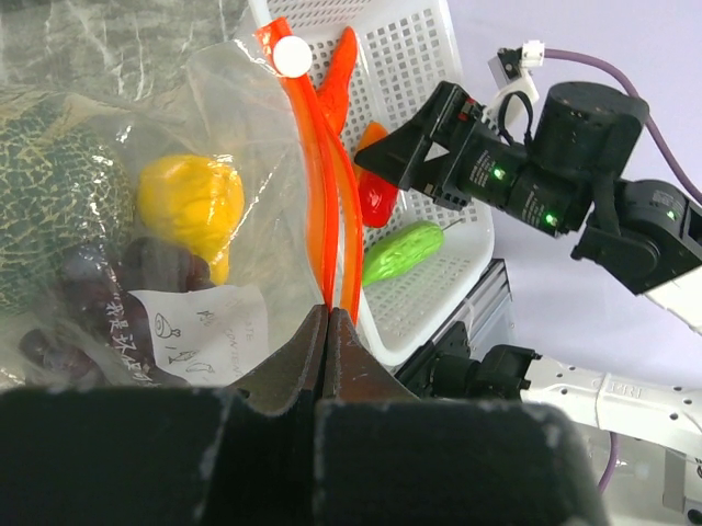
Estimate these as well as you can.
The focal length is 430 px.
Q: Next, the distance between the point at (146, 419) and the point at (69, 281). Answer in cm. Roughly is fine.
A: About 17 cm
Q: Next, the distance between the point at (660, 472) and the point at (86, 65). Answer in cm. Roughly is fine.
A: About 100 cm
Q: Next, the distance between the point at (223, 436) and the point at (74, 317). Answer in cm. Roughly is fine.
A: About 17 cm
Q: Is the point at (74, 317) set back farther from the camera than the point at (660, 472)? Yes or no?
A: No
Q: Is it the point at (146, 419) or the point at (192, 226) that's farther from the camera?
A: The point at (192, 226)
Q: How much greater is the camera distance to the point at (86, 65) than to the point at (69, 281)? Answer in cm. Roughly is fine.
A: About 13 cm
